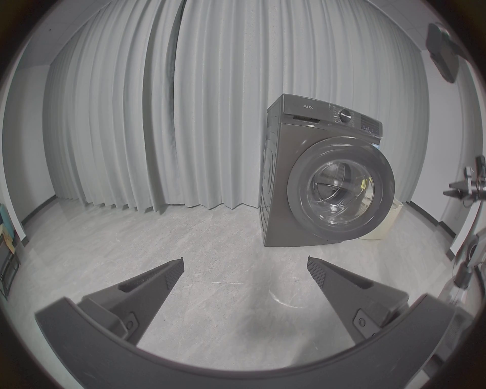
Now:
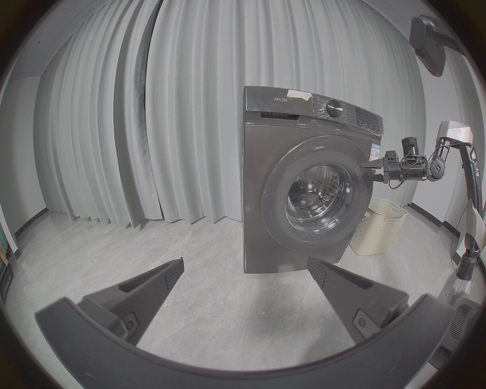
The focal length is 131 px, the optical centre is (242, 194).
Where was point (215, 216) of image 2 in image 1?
[234, 202]
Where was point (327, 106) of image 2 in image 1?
[340, 114]
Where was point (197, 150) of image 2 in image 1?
[223, 140]
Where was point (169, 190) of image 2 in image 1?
[192, 175]
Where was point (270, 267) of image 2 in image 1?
[286, 241]
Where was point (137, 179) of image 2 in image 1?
[161, 164]
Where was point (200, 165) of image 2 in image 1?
[224, 153]
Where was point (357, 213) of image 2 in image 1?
[358, 198]
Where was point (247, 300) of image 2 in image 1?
[268, 268]
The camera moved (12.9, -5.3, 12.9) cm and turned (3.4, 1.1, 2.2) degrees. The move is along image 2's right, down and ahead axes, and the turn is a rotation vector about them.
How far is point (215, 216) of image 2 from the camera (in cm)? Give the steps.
In image 1: (234, 202)
Lens distortion: small
With the camera's turn undone = (234, 202) rotated by (-3.4, -1.1, -2.2) degrees = (232, 210)
Parallax in x = 232 − 215 = 17 px
Pixels from centre = 232 − 242 = -10 px
Depth = (focal length × move right − pixels from centre × move ahead) ÷ parallax = (131 × 12.9 − (-10) × 12.9) ÷ 17 = (1689.9 − (-129)) ÷ 17 = 1818.9 ÷ 17 = 107.0 cm
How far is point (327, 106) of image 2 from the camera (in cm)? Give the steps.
In image 1: (340, 114)
Lens distortion: too large to triangulate
Depth by eye ≈ 32.0 cm
